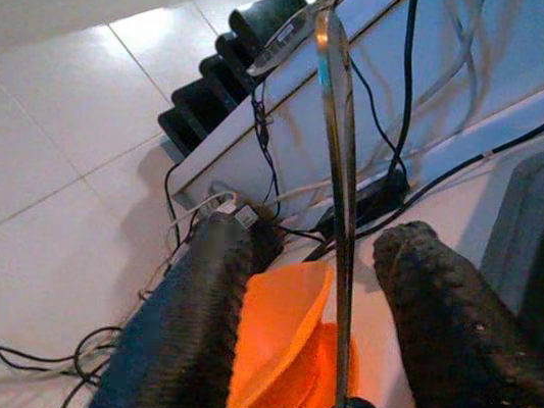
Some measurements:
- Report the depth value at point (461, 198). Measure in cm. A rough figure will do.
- 41 cm
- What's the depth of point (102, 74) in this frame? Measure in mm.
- 871 mm
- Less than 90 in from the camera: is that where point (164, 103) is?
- yes
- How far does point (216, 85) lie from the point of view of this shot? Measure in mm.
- 718 mm
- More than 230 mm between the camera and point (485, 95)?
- yes
